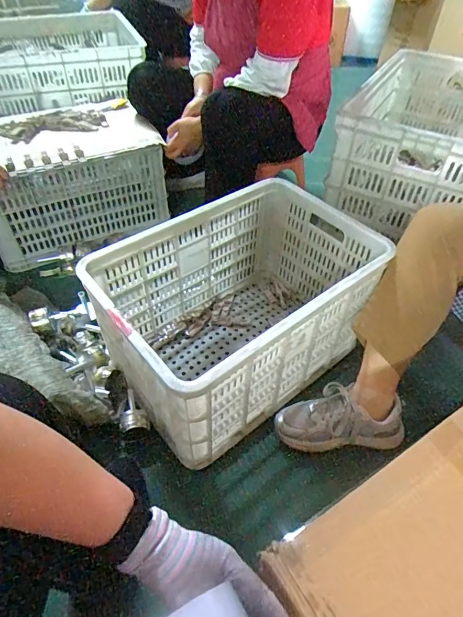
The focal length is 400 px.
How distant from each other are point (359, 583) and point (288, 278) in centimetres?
81.2

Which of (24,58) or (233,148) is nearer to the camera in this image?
(233,148)

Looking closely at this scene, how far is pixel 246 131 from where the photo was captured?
1.257 meters

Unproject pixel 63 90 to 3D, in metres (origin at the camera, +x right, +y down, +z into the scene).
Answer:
(-0.682, -0.884, 1.619)

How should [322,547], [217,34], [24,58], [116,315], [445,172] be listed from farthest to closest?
[24,58]
[217,34]
[445,172]
[116,315]
[322,547]

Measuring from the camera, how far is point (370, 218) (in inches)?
46.52

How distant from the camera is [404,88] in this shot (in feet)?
4.958

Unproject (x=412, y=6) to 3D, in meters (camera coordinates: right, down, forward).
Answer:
(0.959, -1.599, 2.106)

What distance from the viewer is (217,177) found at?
143.4 cm

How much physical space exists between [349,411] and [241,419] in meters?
0.216

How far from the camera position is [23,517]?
33.0cm

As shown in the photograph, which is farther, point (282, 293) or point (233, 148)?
point (233, 148)

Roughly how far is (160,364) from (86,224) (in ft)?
2.840

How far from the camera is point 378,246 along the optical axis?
0.837m

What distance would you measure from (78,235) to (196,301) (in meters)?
0.507

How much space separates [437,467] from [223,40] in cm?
117.1

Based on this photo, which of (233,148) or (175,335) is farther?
(233,148)

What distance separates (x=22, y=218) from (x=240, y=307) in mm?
705

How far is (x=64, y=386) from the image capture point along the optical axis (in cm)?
77.6

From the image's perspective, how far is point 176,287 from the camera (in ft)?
3.241

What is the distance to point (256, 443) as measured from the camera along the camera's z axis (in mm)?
816

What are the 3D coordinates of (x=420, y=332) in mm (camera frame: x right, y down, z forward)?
(376, 47, 793)

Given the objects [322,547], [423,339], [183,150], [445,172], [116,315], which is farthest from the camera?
[183,150]
